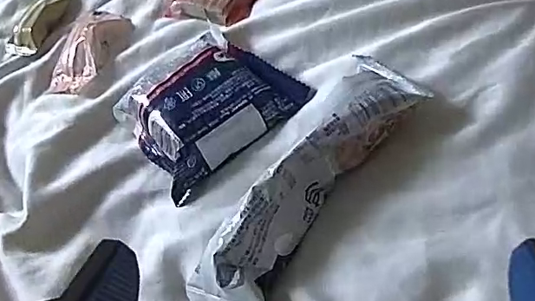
If this photo is mirrored horizontally, which side of the blue packet at pixel (212, 100) will the white wrapper be on, left or right?
Answer: Left.
With x set to the white wrapper's center column, would img[:, :x] contain the blue packet at pixel (212, 100)'s center?
Answer: Yes.
